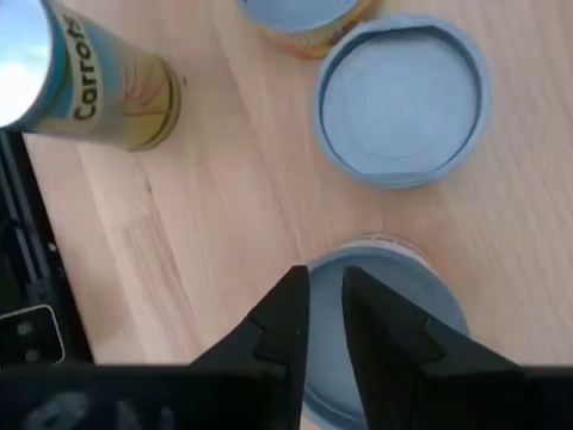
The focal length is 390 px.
- deeper object, the point at <561, 105> vs the point at <135, 225>: The point at <135, 225>.
- deeper object, the point at <146, 255> vs the point at <486, 278>: The point at <146, 255>.
- deeper object, the point at <262, 286> vs the point at <331, 36>: The point at <262, 286>.
- the point at <262, 286> to the point at <106, 264> dist: 120 mm.
